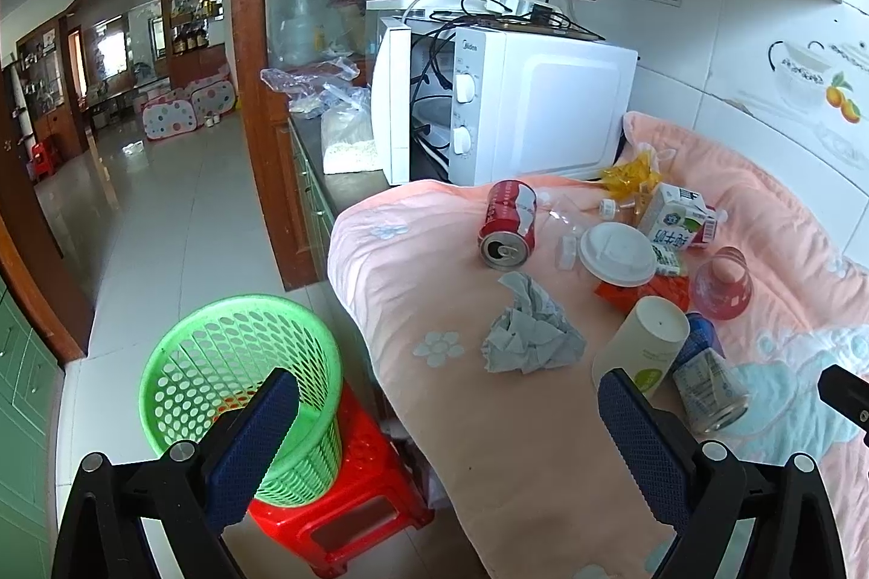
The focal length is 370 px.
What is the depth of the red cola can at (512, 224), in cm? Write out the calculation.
Real size ≈ 5.5 cm
Edge pixels: (484, 223), (534, 226)
Apparent size = √((534 - 484)² + (226 - 223)²) = 50 px
Depth = focal length · real size / apparent size = 370 · 5.5 / 50 = 40.7 cm
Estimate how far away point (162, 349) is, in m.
0.366
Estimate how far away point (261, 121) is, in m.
0.983
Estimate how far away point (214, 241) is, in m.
1.638
